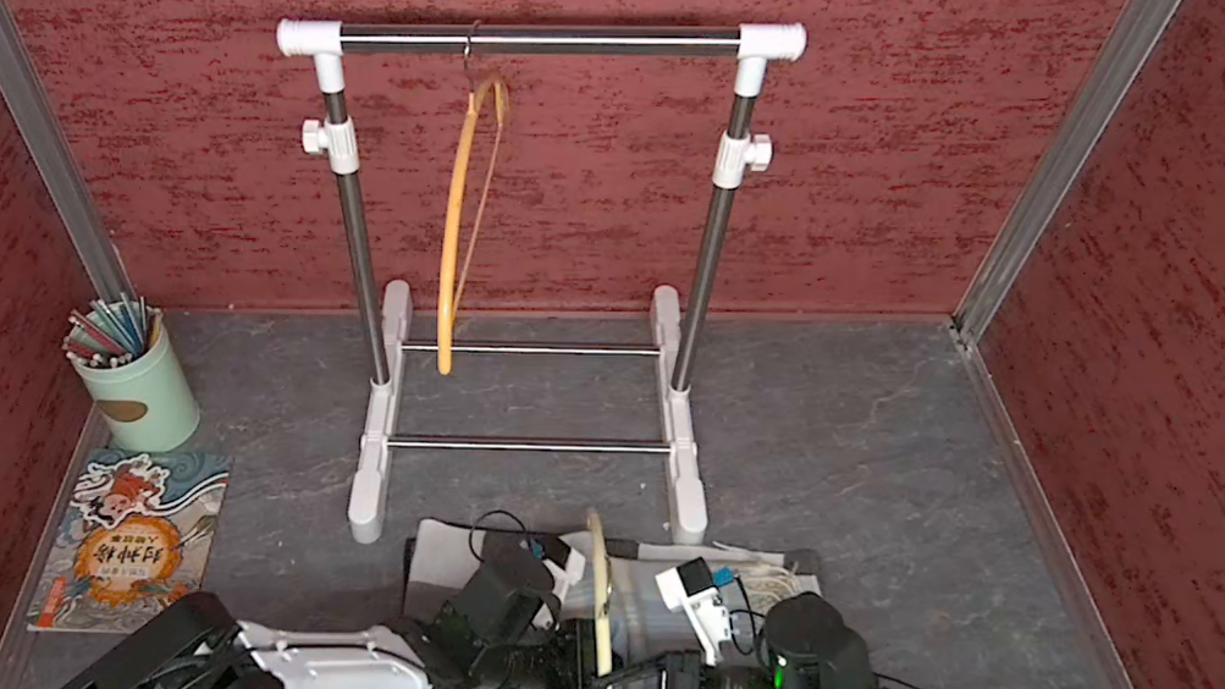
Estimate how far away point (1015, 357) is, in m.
1.185
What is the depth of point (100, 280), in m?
1.190
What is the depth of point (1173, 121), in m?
0.902
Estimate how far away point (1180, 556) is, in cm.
89.7
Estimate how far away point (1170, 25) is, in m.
0.908
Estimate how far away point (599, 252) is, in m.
1.193
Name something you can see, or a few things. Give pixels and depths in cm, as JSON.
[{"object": "green cup with pencils", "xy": [120, 345], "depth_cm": 103.9}, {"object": "colourful illustrated book", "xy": [127, 517], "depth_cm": 101.7}]
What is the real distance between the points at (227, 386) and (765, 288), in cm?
74.6
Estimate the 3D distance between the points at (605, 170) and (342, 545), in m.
0.547
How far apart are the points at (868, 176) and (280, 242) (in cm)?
75.7
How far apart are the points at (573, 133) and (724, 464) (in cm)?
43.6
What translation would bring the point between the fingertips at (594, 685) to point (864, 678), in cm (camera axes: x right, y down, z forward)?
18.6, -4.6, -12.6
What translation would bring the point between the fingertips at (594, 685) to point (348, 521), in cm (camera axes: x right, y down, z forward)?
-25.3, -11.5, 20.9
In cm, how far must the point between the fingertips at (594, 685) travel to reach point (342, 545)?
36.0
